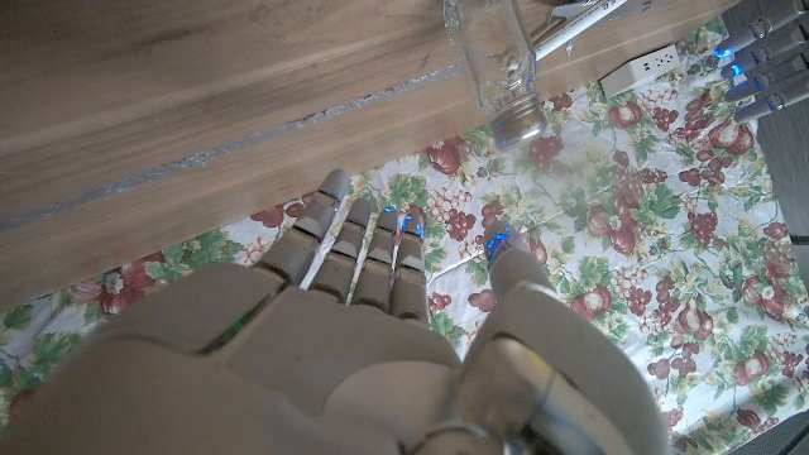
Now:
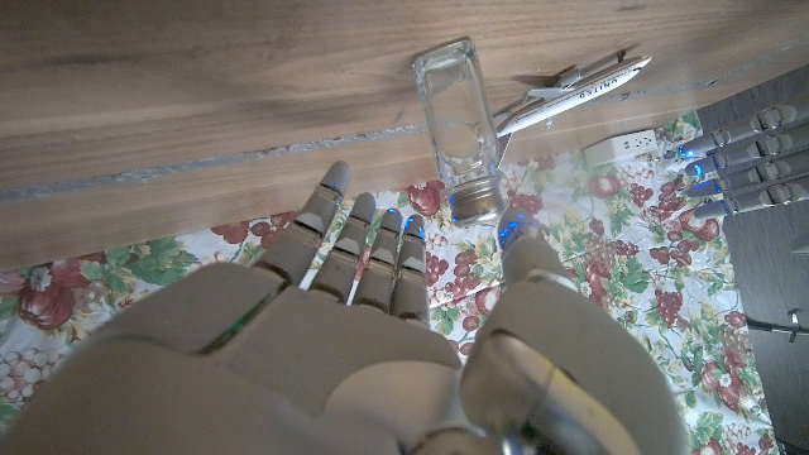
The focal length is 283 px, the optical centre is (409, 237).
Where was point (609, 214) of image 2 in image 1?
[633, 143]
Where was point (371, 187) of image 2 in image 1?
[390, 153]
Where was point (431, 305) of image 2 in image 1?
[464, 260]
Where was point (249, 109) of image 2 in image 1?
[296, 71]
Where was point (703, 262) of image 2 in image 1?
[737, 177]
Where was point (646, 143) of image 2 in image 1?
[667, 61]
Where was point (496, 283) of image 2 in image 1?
[524, 230]
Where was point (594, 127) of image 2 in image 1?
[612, 50]
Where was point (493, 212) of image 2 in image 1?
[536, 129]
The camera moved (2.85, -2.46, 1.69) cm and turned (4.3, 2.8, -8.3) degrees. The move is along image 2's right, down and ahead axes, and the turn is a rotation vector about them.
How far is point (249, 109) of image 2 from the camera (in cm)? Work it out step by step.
In image 1: (296, 71)
Lens distortion: small, but non-square pixels can throw off triangulation
Estimated depth ≈ 17.3 cm
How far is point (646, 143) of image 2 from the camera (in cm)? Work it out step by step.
In image 1: (667, 61)
Lens distortion: small, but non-square pixels can throw off triangulation
Estimated depth ≈ 64.2 cm
